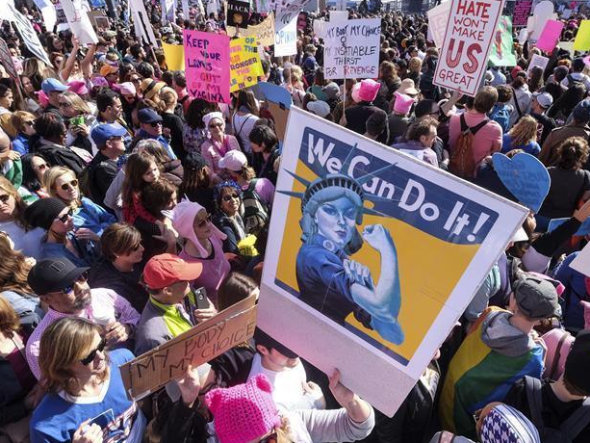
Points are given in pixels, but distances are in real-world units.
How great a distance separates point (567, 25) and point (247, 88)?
2124 centimetres

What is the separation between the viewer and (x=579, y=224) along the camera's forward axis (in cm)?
335

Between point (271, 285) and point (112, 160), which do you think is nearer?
point (271, 285)

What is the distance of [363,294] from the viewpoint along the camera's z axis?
1590mm

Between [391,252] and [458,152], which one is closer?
[391,252]

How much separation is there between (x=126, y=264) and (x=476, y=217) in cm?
261

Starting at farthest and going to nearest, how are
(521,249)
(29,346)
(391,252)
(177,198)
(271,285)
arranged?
(177,198) → (521,249) → (29,346) → (271,285) → (391,252)

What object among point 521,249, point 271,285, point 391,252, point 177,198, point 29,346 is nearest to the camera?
point 391,252

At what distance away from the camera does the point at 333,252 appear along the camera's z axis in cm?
166

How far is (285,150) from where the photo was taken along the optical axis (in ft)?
5.72

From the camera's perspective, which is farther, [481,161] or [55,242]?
[481,161]

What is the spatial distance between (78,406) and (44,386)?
0.38m

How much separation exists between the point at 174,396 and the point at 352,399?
3.05ft

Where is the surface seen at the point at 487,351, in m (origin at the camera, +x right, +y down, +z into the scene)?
(1.07, 0.73, 2.22)

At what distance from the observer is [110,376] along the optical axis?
227 cm

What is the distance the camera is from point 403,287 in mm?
1466

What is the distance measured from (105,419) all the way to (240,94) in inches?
215

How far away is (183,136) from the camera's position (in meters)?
6.31

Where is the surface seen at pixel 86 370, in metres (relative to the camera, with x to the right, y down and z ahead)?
(-1.03, 0.74, 2.11)

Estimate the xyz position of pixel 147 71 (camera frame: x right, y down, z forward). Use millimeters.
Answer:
(-3098, -3161, 9253)

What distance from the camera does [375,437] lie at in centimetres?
264

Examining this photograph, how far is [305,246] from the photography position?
176cm

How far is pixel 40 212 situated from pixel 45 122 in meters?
2.04
